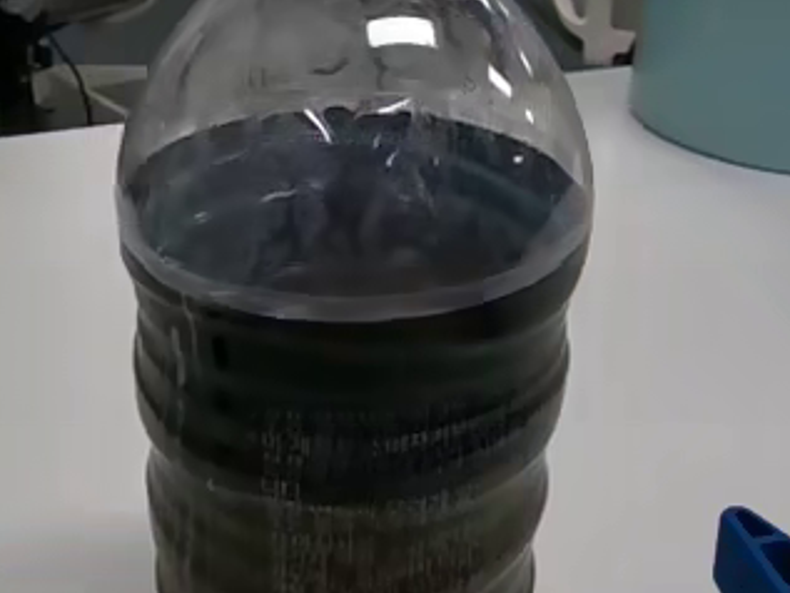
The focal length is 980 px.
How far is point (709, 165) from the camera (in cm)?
45.1
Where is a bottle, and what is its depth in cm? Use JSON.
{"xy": [357, 232], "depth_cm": 11.5}
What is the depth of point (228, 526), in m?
0.14
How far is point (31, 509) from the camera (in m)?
0.25
